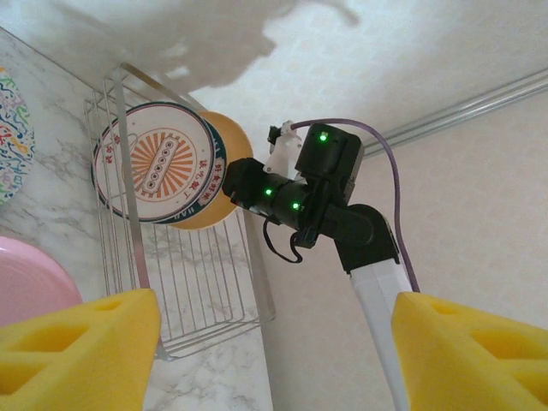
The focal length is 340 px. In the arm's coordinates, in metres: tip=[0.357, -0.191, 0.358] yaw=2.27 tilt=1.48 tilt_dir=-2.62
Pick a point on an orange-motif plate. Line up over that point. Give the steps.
Orange-motif plate: pixel (158, 163)
Going straight down, the gripper lands: left of the image
Gap right in the image ≈ 0.085 m
Gap up in the image ≈ 0.344 m
Image right, in the arm's axes = (cos(yaw), sin(yaw)) = (cos(2.27), sin(2.27)) = (-0.644, 0.765)
Image up, in the arm's axes = (-sin(yaw), cos(yaw)) = (-0.765, -0.644)
Move = gap right × image right + gap up × image up = 0.085 × (-0.644, 0.765) + 0.344 × (-0.765, -0.644) = (-0.318, -0.157) m
Goal = tip + move = (0.357, -0.191) + (-0.318, -0.157) = (0.039, -0.348) m
Length of the move = √((-0.318)² + (-0.157)²) = 0.355 m
Lined up to begin with (within 0.02 m)? 0.355 ≥ 0.02, so no
